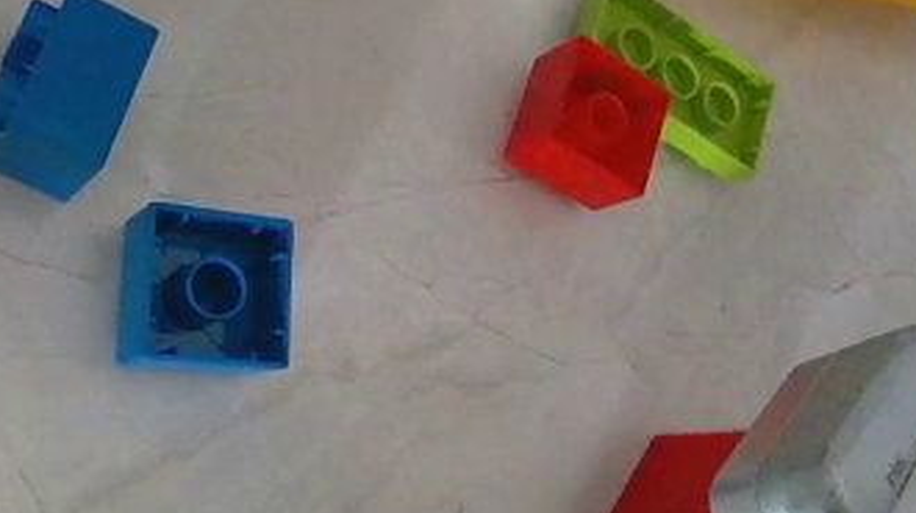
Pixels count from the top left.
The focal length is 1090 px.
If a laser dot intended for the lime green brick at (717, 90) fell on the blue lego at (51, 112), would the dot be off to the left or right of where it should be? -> Left
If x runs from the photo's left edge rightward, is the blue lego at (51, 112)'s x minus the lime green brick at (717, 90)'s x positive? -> No
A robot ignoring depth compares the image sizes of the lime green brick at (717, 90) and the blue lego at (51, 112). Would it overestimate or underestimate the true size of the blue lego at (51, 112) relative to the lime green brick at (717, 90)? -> Overestimate
